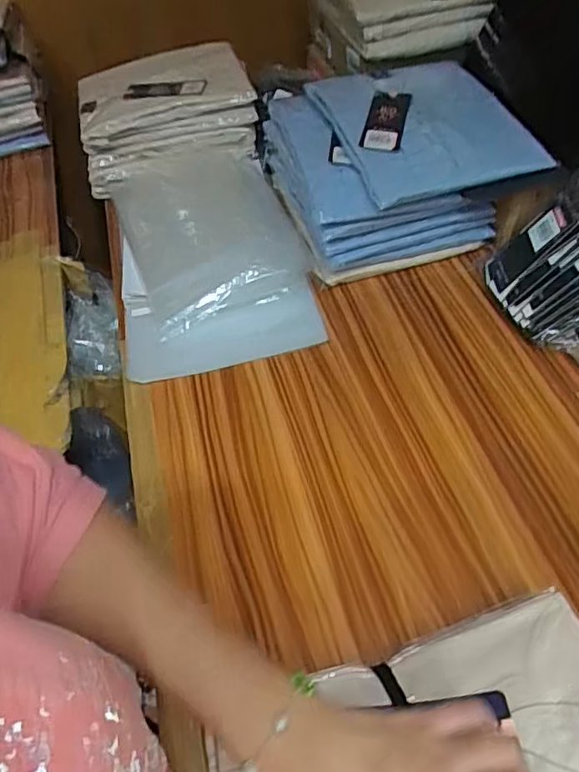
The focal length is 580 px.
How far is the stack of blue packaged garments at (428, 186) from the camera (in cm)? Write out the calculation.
Edges: (286, 210), (538, 141)
True span ~ 33.8 cm
Span in pixels = sqrt((538 - 286)**2 + (210 - 141)**2) = 261 px
Depth = focal length * true span / span in pixels = 580 * 33.8 / 261 = 75.1 cm
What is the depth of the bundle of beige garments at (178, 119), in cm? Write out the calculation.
Edges: (81, 145), (255, 91)
True span ~ 27.8 cm
Span in pixels = sqrt((255 - 81)**2 + (145 - 91)**2) = 182 px
Depth = focal length * true span / span in pixels = 580 * 27.8 / 182 = 88.6 cm
